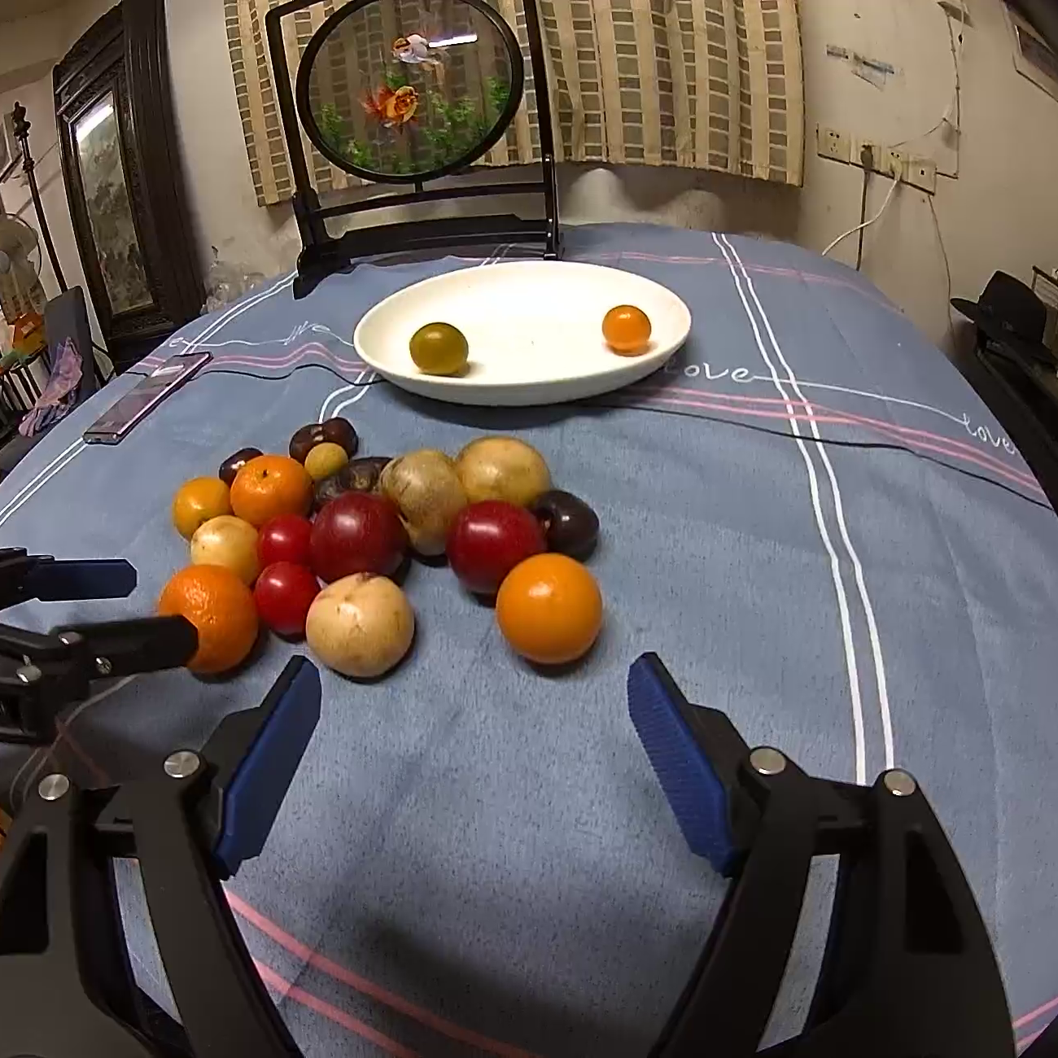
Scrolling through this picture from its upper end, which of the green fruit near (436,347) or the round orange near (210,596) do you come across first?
the green fruit

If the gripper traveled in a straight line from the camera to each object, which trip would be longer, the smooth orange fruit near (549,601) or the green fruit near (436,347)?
the green fruit

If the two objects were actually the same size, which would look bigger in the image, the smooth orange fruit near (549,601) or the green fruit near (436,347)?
the smooth orange fruit

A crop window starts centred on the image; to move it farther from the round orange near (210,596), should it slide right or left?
right

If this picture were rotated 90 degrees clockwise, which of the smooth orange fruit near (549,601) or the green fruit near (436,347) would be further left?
the smooth orange fruit

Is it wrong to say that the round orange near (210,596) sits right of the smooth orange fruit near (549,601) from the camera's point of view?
yes

